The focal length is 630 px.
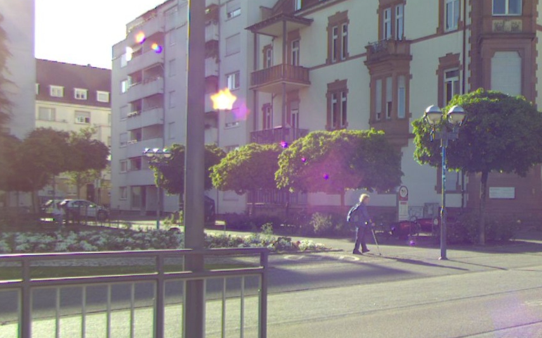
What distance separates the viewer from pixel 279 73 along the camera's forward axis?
40.4 metres

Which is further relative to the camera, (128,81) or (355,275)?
(128,81)

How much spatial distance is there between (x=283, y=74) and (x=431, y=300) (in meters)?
32.6

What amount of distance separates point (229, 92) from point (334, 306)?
141 feet

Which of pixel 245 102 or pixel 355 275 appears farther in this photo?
pixel 245 102

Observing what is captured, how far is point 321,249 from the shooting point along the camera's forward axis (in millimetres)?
17702

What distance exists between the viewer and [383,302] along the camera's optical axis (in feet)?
27.6

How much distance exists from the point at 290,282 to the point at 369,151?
15.4 metres

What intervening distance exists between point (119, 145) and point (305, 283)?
62510mm

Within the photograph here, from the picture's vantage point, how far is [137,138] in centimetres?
6901

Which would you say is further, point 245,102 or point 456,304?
point 245,102

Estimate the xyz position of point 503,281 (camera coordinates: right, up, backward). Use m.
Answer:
(4.02, -1.88, -10.40)

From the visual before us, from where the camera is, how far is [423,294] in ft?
30.1

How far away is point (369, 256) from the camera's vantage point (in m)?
15.6

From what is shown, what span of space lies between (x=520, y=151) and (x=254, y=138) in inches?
948

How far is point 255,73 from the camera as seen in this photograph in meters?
43.0

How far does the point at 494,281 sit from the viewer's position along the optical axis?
10.5m

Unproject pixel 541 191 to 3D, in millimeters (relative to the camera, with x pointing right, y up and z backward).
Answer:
(13026, -1010, -28748)

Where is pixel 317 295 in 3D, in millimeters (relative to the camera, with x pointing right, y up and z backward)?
(728, -1884, -9601)

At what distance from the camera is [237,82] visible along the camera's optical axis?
164ft

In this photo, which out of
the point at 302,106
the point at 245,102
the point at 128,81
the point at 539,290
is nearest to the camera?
the point at 539,290

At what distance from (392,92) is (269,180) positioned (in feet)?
26.3

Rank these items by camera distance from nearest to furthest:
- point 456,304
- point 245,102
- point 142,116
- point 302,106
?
point 456,304 → point 302,106 → point 245,102 → point 142,116
